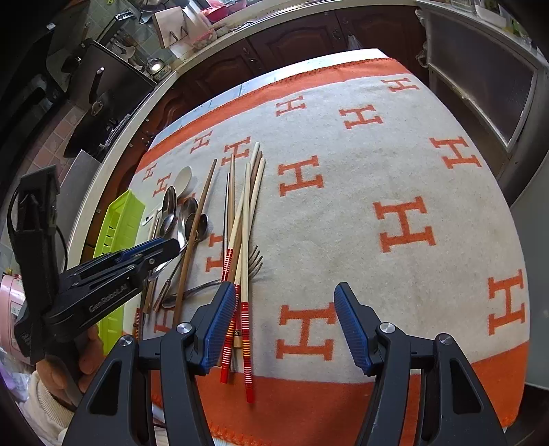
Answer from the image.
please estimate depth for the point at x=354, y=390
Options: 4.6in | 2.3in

4.6in

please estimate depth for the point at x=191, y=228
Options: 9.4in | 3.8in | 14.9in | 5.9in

9.4in

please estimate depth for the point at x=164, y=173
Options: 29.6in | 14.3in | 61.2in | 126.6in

14.3in

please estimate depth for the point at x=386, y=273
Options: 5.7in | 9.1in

5.7in

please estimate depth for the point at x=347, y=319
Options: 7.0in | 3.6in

3.6in

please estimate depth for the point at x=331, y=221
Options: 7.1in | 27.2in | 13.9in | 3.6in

7.1in

